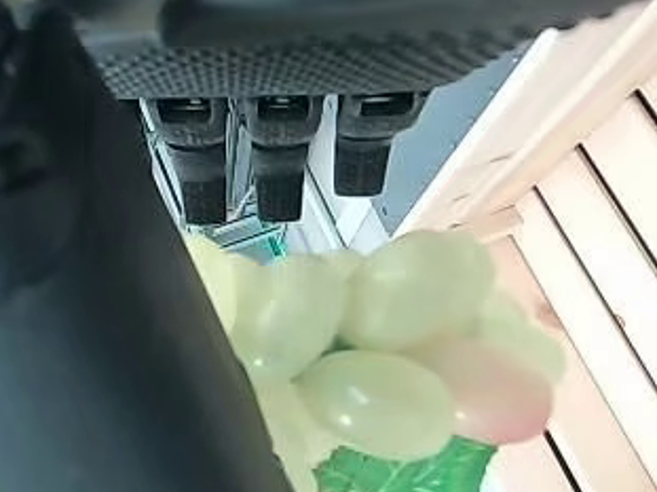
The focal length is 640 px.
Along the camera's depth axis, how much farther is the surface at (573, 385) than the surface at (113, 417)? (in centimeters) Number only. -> 49.6
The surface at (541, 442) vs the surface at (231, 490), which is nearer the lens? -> surface at (231, 490)
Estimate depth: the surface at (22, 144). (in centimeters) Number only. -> 5.4
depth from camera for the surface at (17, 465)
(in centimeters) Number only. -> 6.3
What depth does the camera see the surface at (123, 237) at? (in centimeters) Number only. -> 6.4
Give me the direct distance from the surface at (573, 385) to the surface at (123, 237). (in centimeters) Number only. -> 55.4
